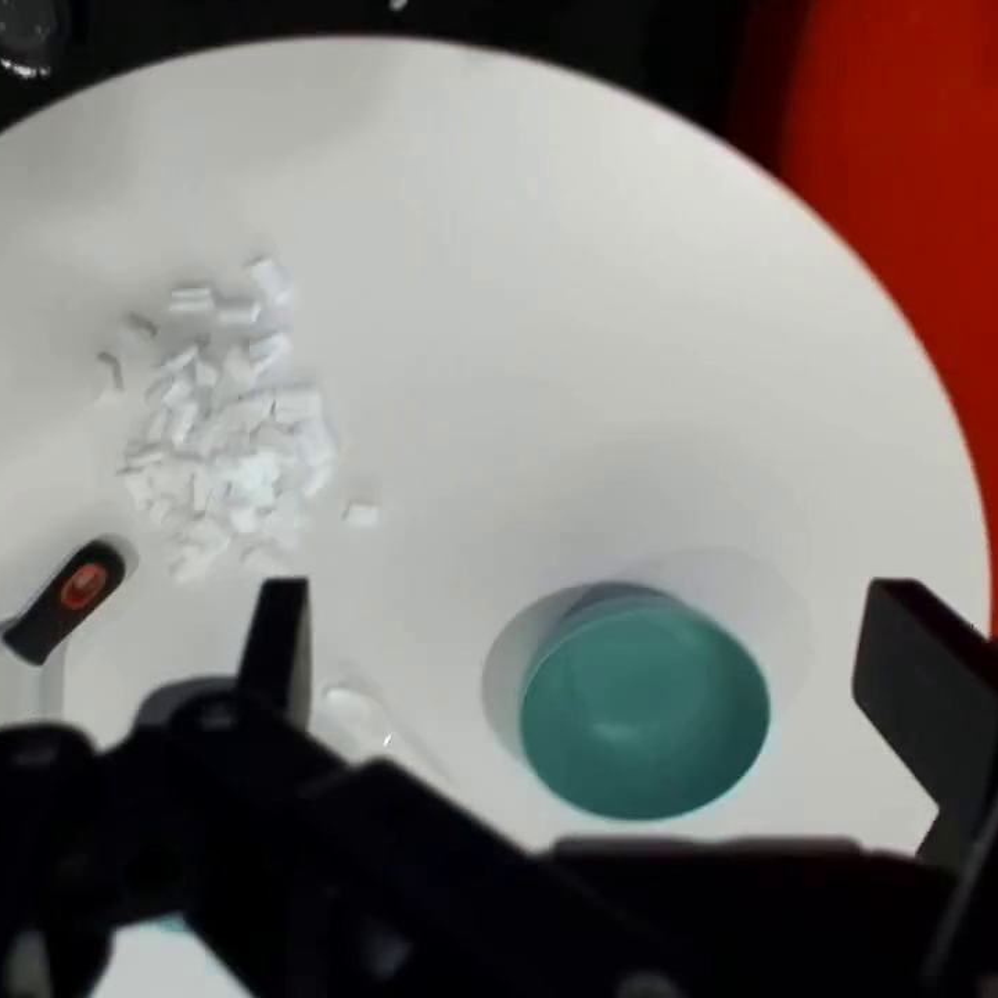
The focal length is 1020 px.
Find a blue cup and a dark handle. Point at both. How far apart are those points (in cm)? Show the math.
Blue cup: at (643, 708), depth ≈ 75.2 cm
Dark handle: at (89, 577), depth ≈ 71.6 cm
Gap in the image plane ≈ 41.2 cm
Depth gap = 75.2 - 71.6 = 3.6 cm
Total distance = √(gap in the image plane² + depth gap²) = √(41.2² + 3.6²) = 41.4 cm
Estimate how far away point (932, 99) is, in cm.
94.0
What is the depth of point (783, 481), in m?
0.69
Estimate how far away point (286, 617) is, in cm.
14.1
